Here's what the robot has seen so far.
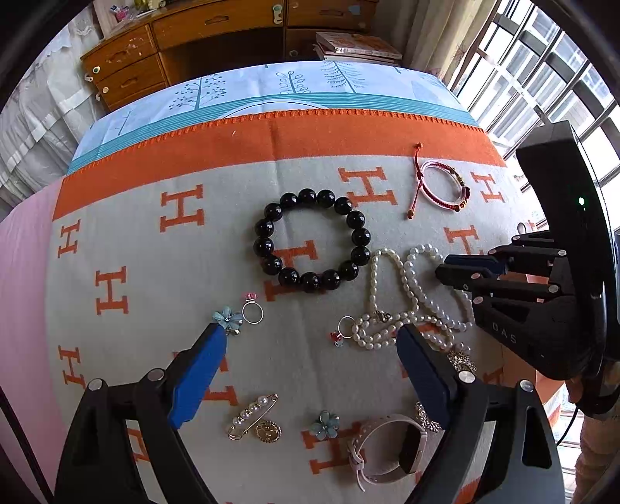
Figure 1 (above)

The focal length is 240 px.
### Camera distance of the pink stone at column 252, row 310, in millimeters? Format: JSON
{"answer_mm": 172}

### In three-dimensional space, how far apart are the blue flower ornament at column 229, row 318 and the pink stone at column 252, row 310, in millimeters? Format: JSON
{"answer_mm": 19}

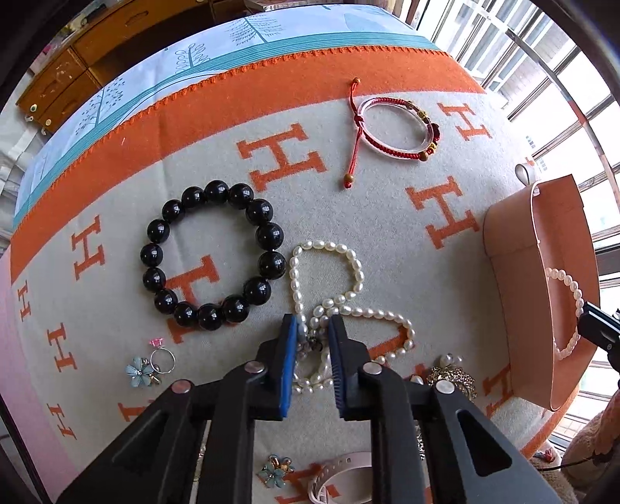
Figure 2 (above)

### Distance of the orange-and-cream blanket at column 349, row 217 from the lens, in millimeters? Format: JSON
{"answer_mm": 138}

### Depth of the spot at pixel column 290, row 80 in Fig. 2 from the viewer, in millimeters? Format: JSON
{"answer_mm": 154}

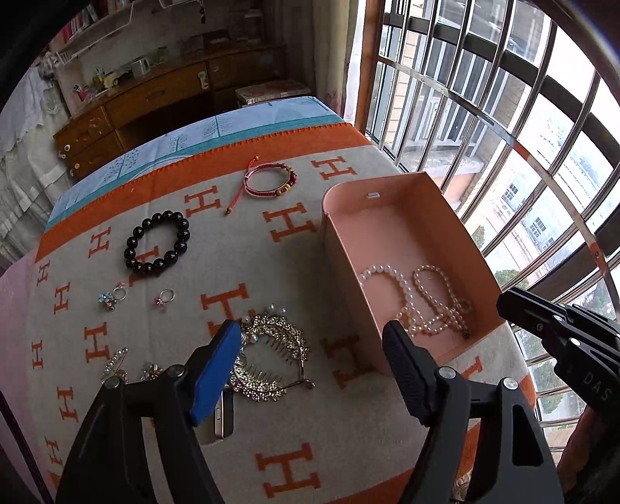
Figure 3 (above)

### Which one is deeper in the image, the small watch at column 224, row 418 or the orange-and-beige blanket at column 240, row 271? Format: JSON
{"answer": "orange-and-beige blanket"}

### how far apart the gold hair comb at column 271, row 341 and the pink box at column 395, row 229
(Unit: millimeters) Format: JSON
{"answer_mm": 169}

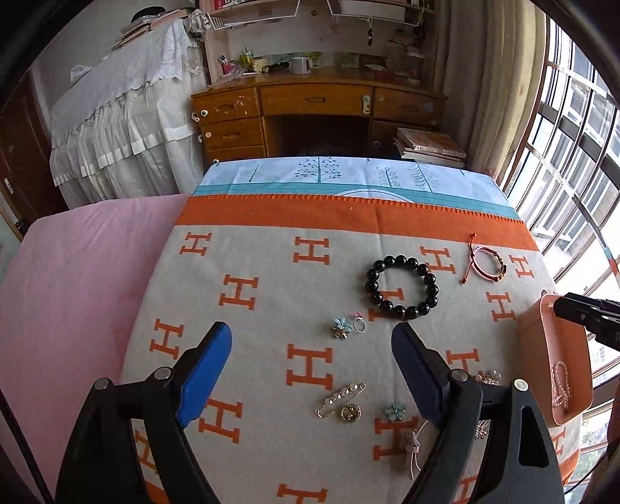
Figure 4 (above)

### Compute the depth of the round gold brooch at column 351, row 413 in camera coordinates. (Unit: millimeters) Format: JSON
{"answer_mm": 191}

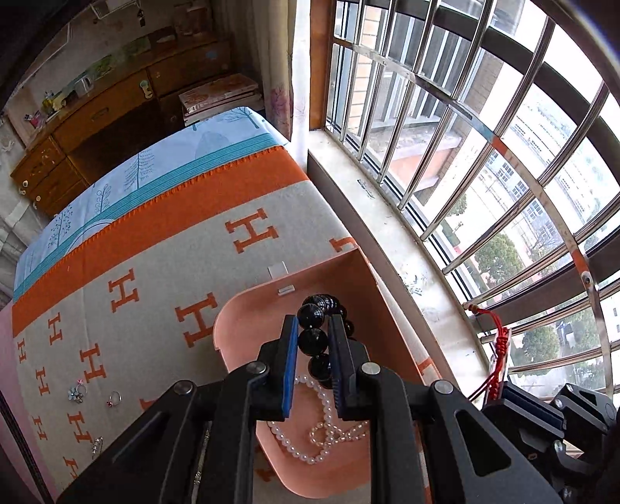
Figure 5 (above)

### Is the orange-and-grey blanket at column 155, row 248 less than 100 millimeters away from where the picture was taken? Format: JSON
{"answer": false}

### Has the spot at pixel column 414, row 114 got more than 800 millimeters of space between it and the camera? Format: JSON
{"answer": false}

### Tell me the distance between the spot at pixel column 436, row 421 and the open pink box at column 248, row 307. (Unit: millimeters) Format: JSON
{"answer_mm": 163}

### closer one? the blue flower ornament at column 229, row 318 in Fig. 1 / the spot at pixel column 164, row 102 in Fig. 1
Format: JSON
{"answer": "blue flower ornament at column 229, row 318 in Fig. 1"}

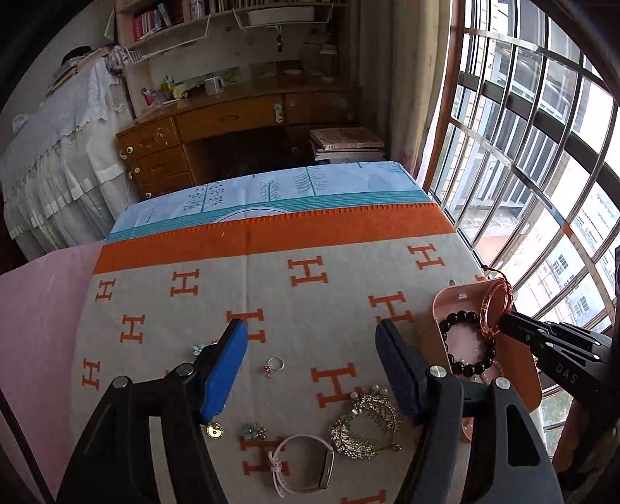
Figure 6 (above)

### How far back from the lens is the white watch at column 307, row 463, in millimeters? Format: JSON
{"answer_mm": 170}

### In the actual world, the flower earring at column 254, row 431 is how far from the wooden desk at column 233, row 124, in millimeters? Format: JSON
{"answer_mm": 1083}

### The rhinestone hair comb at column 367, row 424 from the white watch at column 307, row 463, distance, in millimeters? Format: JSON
{"answer_mm": 72}

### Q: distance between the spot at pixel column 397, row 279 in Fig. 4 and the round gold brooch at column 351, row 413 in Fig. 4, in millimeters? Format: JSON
{"answer_mm": 165}

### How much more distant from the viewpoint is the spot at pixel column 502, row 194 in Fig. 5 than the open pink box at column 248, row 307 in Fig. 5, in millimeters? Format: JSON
{"answer_mm": 149}

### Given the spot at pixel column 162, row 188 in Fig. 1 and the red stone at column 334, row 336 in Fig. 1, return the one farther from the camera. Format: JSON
{"answer": "spot at pixel column 162, row 188 in Fig. 1"}

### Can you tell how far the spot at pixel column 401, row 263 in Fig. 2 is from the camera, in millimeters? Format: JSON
{"answer_mm": 135}

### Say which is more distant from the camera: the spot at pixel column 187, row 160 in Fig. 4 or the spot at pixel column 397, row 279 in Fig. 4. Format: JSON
{"answer": "spot at pixel column 187, row 160 in Fig. 4"}

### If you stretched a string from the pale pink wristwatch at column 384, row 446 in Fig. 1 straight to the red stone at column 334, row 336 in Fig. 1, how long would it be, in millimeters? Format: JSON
{"answer_mm": 108}

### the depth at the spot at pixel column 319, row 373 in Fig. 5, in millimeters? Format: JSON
{"answer_mm": 114}

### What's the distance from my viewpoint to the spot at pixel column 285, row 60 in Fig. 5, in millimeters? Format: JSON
{"answer_mm": 414}

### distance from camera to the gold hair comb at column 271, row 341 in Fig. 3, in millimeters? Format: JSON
{"answer_mm": 188}

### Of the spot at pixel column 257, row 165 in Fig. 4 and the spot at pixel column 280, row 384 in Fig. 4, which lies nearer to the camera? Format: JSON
{"answer": "spot at pixel column 280, row 384 in Fig. 4"}

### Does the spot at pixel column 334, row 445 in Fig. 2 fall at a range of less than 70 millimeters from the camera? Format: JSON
{"answer": false}

